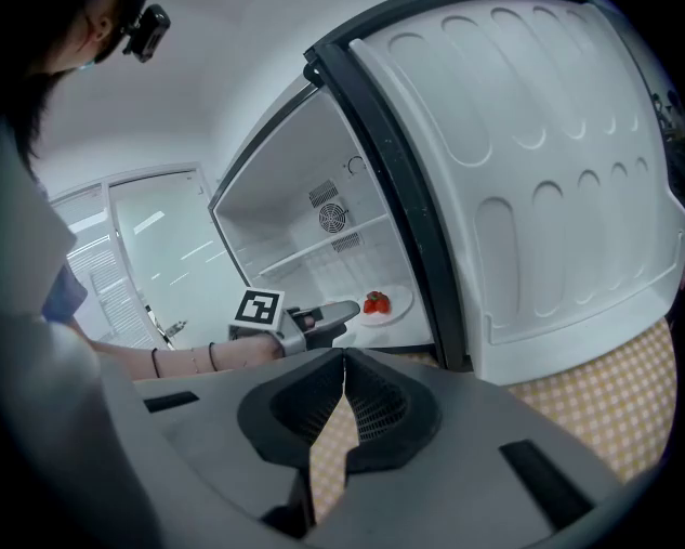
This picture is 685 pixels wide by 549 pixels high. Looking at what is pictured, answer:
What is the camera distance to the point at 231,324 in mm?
182

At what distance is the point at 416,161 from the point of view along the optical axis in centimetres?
11.5

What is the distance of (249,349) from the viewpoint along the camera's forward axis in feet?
0.608

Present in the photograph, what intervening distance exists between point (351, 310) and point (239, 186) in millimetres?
338

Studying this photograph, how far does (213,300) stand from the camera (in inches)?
49.47

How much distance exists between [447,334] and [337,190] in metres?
0.392

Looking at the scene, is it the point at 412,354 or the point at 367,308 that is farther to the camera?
the point at 367,308

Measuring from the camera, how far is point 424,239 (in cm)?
13.9

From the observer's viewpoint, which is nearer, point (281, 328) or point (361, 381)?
point (361, 381)

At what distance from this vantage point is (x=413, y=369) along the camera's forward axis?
2.82 inches

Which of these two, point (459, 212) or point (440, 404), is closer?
point (440, 404)

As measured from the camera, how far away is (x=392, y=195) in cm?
14.0

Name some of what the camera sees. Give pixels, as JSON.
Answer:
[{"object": "fridge door", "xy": [538, 182]}]

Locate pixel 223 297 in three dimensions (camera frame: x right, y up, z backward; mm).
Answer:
(-1105, -215, -1329)

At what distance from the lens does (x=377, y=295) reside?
398mm

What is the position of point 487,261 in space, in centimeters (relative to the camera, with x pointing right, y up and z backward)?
(13.0, 1.1, -11.8)

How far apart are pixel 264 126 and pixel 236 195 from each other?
6.96 inches

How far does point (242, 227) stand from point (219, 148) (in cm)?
174.8
